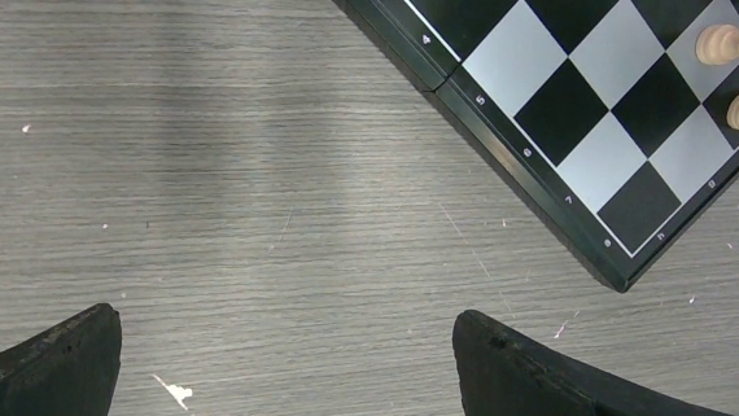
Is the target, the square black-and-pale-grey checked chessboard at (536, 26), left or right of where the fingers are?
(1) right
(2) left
(1)

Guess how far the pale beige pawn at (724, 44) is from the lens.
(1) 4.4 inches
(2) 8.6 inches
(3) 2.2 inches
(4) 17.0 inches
(2)

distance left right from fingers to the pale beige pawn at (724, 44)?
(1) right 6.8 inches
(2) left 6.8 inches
(1)

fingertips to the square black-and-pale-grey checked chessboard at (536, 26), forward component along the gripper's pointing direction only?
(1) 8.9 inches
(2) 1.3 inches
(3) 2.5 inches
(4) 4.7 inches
(4)

